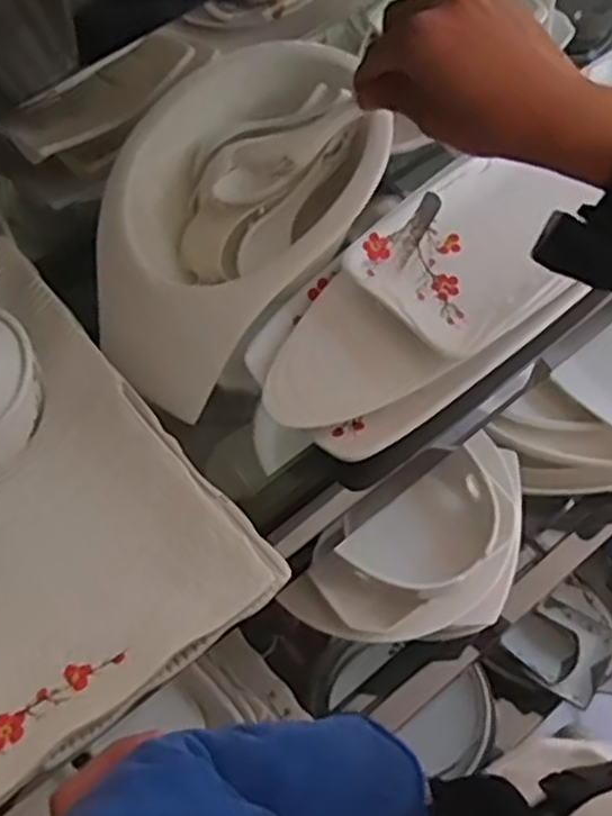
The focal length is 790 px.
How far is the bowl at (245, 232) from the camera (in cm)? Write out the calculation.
Edges: (344, 50), (134, 389)
Actual size ≈ 28.5 cm
Size in the image = sqrt((344 - 134)^2 + (389 - 50)^2) = 399 px
Depth = focal length * actual size / size in the image = 790 * 28.5 / 399 = 56.4 cm
